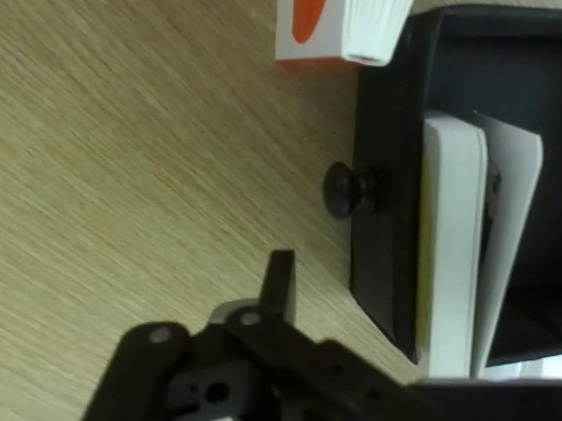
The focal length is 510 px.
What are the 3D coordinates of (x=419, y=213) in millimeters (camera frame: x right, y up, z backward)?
(49, -1, -175)

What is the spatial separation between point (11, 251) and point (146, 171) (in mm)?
62

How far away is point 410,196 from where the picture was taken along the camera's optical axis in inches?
6.84

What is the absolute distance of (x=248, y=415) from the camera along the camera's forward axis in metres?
0.117

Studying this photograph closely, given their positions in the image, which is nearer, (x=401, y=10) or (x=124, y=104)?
(x=401, y=10)

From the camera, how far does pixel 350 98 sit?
229 mm

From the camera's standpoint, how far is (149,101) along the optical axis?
21.5cm

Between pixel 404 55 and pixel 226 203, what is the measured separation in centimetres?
10.3

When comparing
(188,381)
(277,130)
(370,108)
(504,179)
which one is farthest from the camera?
(277,130)

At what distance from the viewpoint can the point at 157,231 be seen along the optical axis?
230mm

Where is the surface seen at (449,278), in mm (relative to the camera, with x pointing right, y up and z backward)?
(56, -23, -164)

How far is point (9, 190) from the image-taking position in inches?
8.48

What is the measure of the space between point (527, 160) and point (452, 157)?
2.6cm

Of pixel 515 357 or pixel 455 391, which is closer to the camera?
pixel 455 391

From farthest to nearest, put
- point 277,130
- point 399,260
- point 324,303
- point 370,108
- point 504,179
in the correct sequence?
1. point 324,303
2. point 277,130
3. point 370,108
4. point 399,260
5. point 504,179

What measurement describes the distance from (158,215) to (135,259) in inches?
0.88

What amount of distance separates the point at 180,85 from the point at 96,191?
56 millimetres

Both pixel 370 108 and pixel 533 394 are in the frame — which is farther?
pixel 370 108

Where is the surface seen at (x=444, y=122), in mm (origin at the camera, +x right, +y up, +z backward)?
(54, 29, -161)

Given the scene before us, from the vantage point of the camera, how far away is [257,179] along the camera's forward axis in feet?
0.759

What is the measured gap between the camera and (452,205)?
0.512 feet

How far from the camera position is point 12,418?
0.792ft

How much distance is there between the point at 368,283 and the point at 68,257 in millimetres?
128
